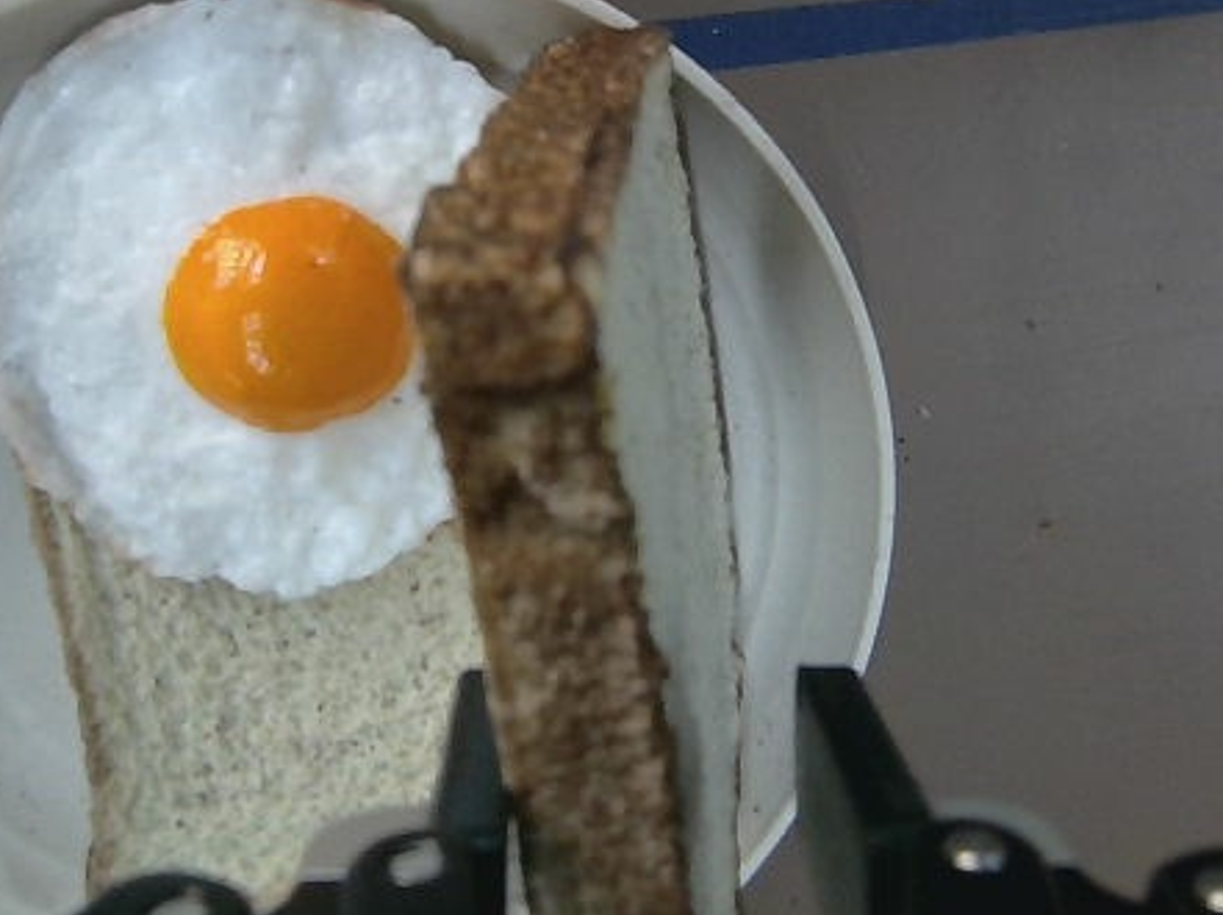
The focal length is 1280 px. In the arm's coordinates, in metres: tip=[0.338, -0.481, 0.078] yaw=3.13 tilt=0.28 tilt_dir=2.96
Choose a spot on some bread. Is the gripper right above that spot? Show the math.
Bread: at (567, 528)
Spot straight below the gripper: (660, 753)
Gap right in the picture ≈ -0.023 m
Gap up in the picture ≈ 0.044 m
Picture right, in the arm's axes = (cos(yaw), sin(yaw)) = (cos(3.13), sin(3.13)) = (-1.000, 0.012)
Picture up, in the arm's axes = (-sin(yaw), cos(yaw)) = (-0.012, -1.000)
Move = gap right * picture right + gap up * picture up = -0.023 * (-1.000, 0.012) + 0.044 * (-0.012, -1.000) = (0.022, -0.044) m
Goal = tip + move = (0.338, -0.481) + (0.022, -0.044) = (0.360, -0.525) m
Distance to move = sqrt(0.022^2 + (-0.044)^2) = 0.049 m
Lined up (within 0.02 m)? 0.049 >= 0.02, so no
